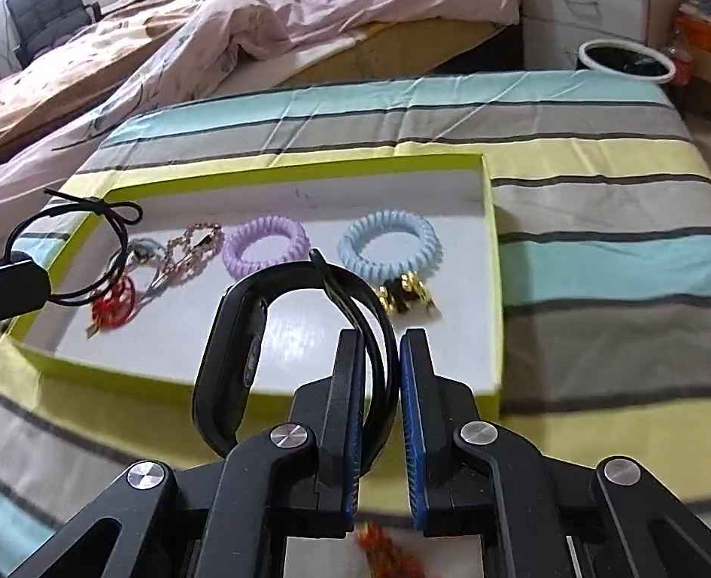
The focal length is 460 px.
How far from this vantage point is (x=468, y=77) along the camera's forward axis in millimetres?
369

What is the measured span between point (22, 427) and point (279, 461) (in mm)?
251

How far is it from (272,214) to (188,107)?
0.248 metres

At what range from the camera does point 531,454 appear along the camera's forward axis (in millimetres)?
75

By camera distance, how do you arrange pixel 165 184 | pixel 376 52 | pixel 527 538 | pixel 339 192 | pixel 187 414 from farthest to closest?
pixel 376 52
pixel 165 184
pixel 339 192
pixel 187 414
pixel 527 538

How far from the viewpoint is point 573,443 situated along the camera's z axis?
16.6 cm

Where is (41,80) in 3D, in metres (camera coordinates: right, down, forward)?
(-1.035, -0.629, 1.132)

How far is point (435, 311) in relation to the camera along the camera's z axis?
0.224m

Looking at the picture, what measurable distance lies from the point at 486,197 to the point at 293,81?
28.87 inches

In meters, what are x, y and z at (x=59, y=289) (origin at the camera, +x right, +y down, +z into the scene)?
(-0.205, 0.007, 0.274)

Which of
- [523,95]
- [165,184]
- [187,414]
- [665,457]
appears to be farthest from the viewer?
[523,95]

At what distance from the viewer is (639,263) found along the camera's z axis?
0.692 ft

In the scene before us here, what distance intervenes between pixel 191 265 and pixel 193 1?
1590mm

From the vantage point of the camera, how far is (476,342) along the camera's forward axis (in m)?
0.208

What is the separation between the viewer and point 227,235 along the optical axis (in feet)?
0.979

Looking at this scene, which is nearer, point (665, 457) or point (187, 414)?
point (665, 457)

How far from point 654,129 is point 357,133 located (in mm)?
236

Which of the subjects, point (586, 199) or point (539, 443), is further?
point (586, 199)

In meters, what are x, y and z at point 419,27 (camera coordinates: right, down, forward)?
(0.147, -0.608, 0.954)

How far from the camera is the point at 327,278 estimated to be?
13.3cm

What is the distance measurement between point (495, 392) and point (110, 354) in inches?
8.46

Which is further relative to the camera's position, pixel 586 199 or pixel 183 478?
pixel 586 199

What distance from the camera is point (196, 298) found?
26.4cm
